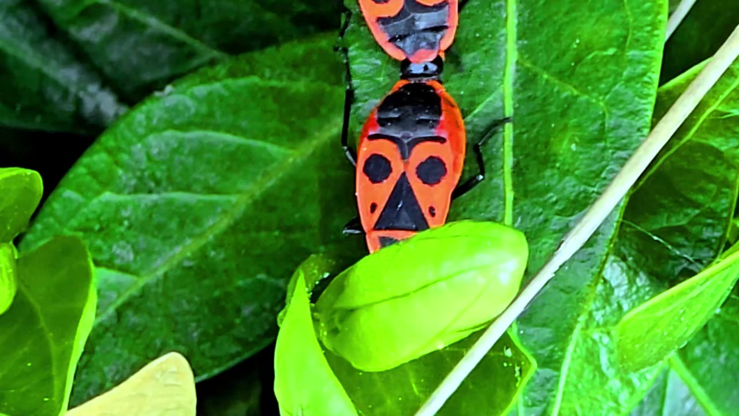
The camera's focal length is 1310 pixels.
### Give me the width of the overlapping leaf seen at (208, 211), please. Answer in cm.
A gripper closing on the overlapping leaf seen at (208, 211) needs an opening of about 1.2 centimetres.

### depth of the overlapping leaf seen at (208, 211)
Answer in cm.
In this image, the depth of the overlapping leaf seen at (208, 211) is roughly 6.5 centimetres.

### Can you estimate how far the curled leaf seen at (422, 293) is from the overlapping leaf seen at (208, 211)? Answer in cm.
Between the overlapping leaf seen at (208, 211) and the curled leaf seen at (422, 293), the distance is 2.0 centimetres.

